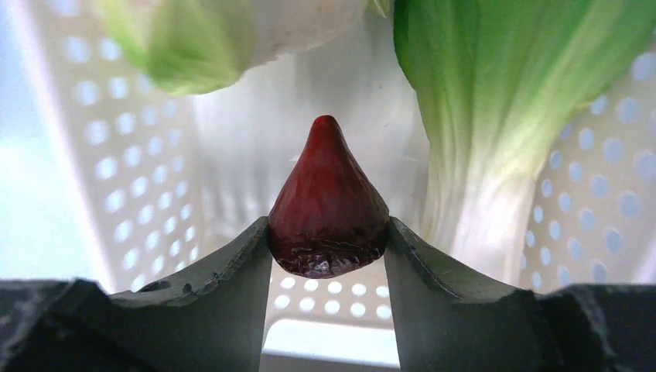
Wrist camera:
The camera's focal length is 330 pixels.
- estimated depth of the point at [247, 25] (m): 0.108
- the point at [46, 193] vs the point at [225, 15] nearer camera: point at [225, 15]
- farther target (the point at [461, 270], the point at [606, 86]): point at [606, 86]
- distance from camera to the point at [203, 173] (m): 0.210
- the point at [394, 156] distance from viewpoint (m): 0.191
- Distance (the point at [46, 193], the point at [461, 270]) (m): 0.277
